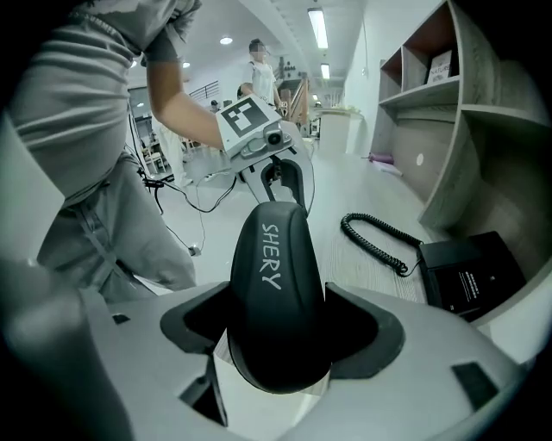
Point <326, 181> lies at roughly 15.1 in from the camera.
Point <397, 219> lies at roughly 9.3 in from the camera.
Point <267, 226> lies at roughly 4.3 in from the camera.
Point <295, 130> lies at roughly 22.1 in from the camera.
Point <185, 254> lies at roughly 18.3 in from the camera.
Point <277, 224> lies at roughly 4.4 in from the camera.
